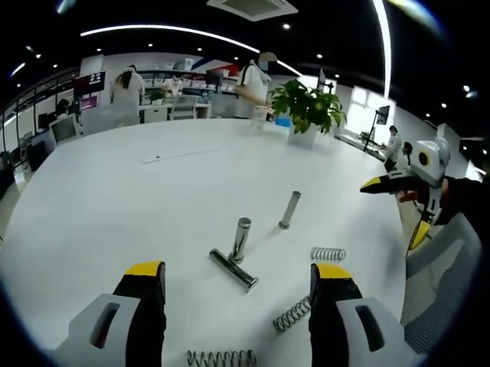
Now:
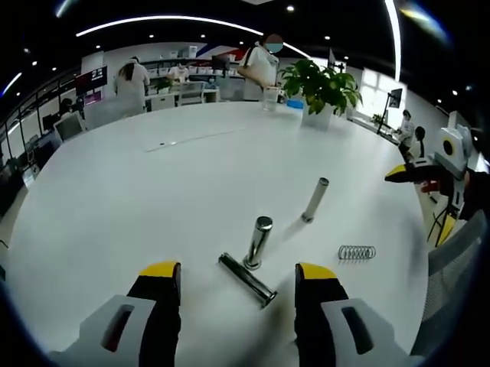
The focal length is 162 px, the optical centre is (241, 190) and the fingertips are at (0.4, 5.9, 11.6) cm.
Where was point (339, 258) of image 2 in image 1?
[311, 258]
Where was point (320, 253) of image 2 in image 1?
[294, 253]
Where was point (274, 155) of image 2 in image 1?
[259, 171]
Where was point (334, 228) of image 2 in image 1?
[308, 233]
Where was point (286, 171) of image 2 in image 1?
[268, 185]
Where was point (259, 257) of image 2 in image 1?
[241, 253]
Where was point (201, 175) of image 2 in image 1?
[191, 186]
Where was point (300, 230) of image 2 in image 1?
[277, 235]
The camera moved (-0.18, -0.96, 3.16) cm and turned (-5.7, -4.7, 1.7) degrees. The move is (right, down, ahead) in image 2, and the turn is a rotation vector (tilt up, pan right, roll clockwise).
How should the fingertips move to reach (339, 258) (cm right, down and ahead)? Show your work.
Match in image 1: (311, 258)
Lens distortion: too large to triangulate
Estimated depth ≈ 14.3 cm
Right of the camera ≈ 10.8 cm
Down from the camera ≈ 7.5 cm
From the fingertips = (right, down, depth) - fingertips = (10.8, 7.5, 14.3) - (0.4, 5.9, 11.6) = (10.4, 1.6, 2.7) cm
Would the fingertips close on that exact spot? no
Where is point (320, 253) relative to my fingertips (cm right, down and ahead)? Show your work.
Match in image 1: (294, 253)
Lens distortion: too large to triangulate
Estimated depth ≈ 14.9 cm
Right of the camera ≈ 8.4 cm
Down from the camera ≈ 6.7 cm
From the fingertips = (right, down, depth) - fingertips = (8.4, 6.7, 14.9) - (0.4, 5.9, 11.6) = (8.0, 0.8, 3.3) cm
Would the fingertips close on that exact spot? no
